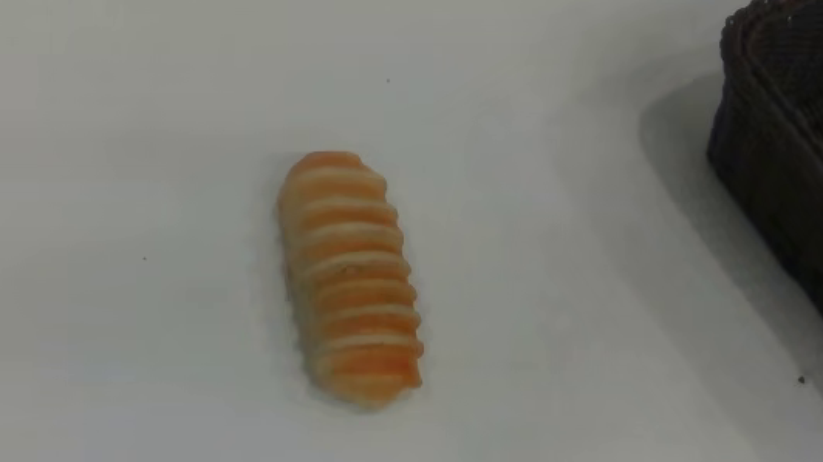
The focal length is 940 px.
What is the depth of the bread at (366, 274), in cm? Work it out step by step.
True size ≈ 6.4 cm
Opposite edges: (290, 291), (408, 266)
Size in the image = √((408 − 290)² + (291 − 266)²) = 121 px
Distance = focal length × true size ÷ size in the image = 940 × 6.4 ÷ 121 = 49.7 cm
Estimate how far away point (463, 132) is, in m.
0.59
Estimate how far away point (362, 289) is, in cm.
48.3
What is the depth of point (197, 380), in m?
0.49
